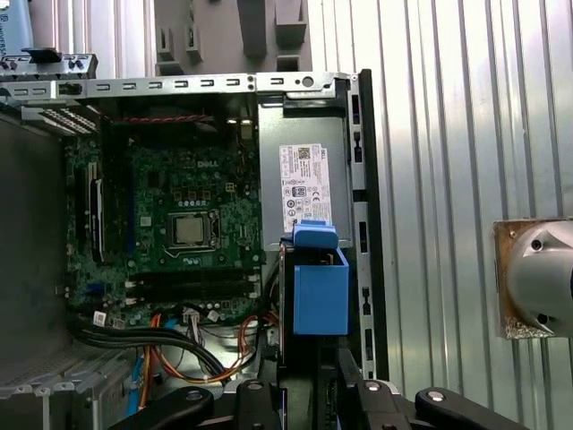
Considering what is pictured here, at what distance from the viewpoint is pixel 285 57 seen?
0.435 metres

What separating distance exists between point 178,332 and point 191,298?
0.056 meters

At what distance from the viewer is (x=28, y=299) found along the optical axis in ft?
1.217

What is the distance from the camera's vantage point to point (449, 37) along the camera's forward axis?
0.492 meters

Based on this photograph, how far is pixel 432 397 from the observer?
0.344 feet

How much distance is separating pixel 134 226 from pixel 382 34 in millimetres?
423

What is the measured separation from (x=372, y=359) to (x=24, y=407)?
0.984 feet

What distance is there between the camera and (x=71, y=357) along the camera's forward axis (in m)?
0.388

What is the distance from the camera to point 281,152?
315mm

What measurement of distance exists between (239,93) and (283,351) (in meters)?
0.236

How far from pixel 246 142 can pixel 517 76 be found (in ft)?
1.281

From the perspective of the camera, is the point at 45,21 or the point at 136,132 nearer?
the point at 136,132

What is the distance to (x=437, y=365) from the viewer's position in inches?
18.56

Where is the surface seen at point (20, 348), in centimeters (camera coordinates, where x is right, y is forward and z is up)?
(-26.8, 35.2, -13.0)

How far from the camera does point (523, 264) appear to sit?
442 mm

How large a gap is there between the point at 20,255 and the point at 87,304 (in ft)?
0.339

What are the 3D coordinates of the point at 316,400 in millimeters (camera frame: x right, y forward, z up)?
(11, 134, -69)

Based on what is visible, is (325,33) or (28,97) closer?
(28,97)

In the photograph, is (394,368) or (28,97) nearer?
(28,97)

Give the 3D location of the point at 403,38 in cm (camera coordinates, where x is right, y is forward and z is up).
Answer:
(16.2, 49.0, 25.3)

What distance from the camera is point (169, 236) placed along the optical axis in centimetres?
44.3
